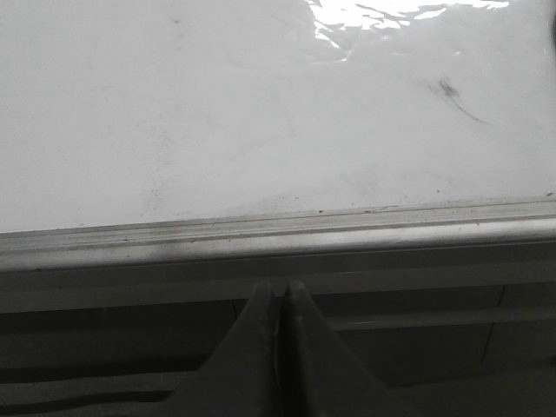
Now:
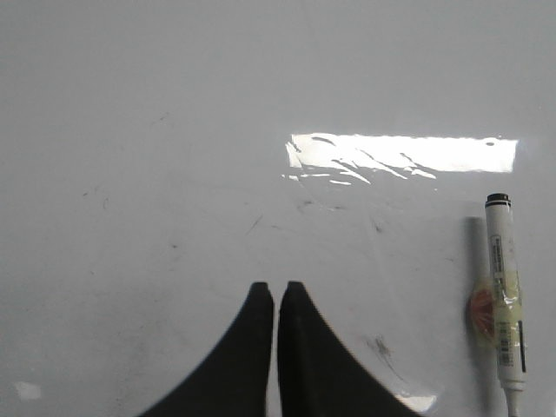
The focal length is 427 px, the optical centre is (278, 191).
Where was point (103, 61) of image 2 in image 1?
out of view
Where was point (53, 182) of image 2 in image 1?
out of view
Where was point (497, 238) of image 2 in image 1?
out of view
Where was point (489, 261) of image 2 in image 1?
out of view
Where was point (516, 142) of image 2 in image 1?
out of view
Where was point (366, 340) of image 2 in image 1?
[426, 84]
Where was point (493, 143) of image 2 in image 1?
out of view
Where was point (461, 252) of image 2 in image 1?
out of view
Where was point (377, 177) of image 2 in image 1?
out of view
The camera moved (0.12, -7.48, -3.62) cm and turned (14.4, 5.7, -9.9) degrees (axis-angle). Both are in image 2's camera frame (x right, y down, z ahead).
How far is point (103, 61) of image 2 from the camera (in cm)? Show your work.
Same point in image 1: out of view, so can't triangulate
Estimated depth ~ 30.5 cm
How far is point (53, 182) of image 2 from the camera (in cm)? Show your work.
Same point in image 1: out of view, so can't triangulate
Estimated depth ~ 27.4 cm
